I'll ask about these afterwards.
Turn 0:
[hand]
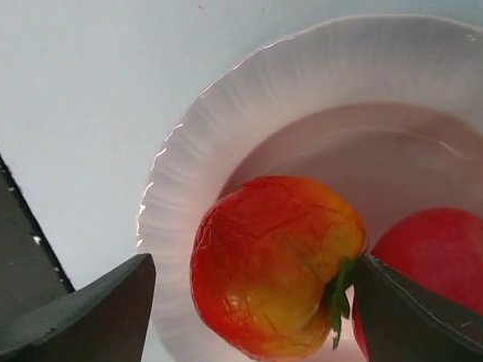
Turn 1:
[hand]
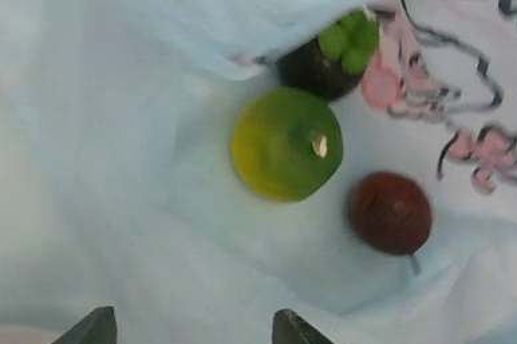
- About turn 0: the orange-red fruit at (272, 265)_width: 56 millimeters
